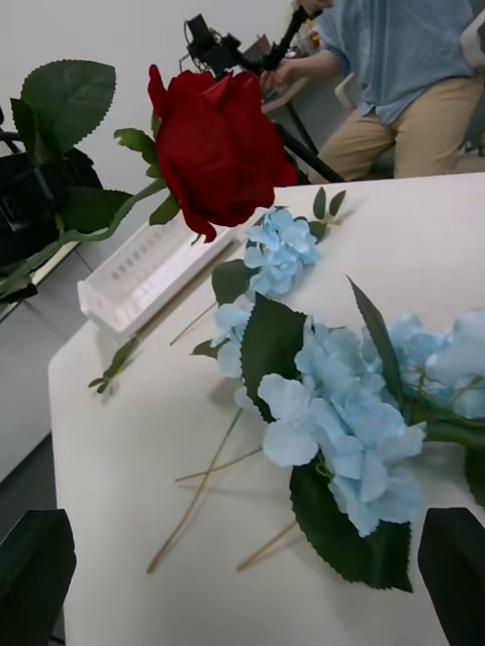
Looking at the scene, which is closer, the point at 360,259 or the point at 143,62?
the point at 360,259

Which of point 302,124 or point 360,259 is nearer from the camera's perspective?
point 360,259

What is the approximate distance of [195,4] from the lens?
2.09 metres

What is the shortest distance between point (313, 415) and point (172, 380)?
408 mm

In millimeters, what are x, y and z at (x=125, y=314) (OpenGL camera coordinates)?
(-271, 24, -964)

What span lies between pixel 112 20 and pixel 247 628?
2.55 meters

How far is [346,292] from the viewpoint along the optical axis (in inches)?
20.11

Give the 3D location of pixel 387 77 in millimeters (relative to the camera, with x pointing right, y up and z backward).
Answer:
(489, 807, -1280)

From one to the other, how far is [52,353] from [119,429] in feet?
6.60

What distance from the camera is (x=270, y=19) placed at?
87.91 inches

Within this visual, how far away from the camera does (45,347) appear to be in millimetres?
2382

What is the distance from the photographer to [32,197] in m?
0.24

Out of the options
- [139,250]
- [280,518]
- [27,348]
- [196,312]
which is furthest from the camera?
[27,348]

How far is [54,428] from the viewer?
0.80 metres

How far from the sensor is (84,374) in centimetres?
88.8

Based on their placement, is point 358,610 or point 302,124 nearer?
point 358,610

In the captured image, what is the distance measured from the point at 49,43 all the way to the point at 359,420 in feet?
7.96

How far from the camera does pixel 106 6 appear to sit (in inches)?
77.65

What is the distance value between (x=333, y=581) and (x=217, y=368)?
0.33 meters

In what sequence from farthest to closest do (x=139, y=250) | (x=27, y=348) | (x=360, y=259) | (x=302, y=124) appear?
(x=27, y=348) → (x=302, y=124) → (x=139, y=250) → (x=360, y=259)

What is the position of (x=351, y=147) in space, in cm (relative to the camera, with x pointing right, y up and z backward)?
(41.9, 65.2, -145.5)

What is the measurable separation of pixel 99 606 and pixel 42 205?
405 mm

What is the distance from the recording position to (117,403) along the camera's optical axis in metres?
0.70
